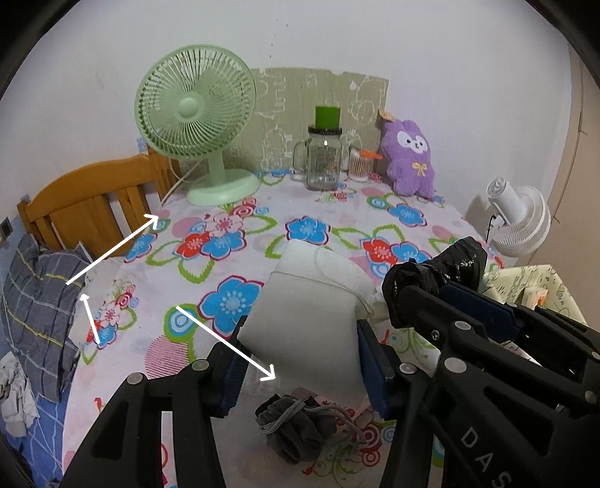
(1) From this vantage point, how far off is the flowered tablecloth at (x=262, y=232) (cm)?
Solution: 36.8
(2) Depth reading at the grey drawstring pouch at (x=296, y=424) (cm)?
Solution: 13.9
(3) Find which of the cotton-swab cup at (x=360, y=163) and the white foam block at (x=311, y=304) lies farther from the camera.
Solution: cotton-swab cup
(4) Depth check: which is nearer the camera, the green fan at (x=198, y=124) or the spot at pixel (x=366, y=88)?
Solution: green fan at (x=198, y=124)
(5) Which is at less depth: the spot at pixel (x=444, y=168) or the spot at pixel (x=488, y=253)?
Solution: spot at pixel (x=488, y=253)
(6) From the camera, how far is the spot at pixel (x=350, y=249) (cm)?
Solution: 33.8
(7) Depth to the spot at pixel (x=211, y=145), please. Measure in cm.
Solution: 33.9
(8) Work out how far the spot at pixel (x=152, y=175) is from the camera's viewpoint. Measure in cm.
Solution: 49.6
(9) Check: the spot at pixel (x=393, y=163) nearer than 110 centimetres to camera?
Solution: yes
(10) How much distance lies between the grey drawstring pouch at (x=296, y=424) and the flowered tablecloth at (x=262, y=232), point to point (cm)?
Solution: 28.9
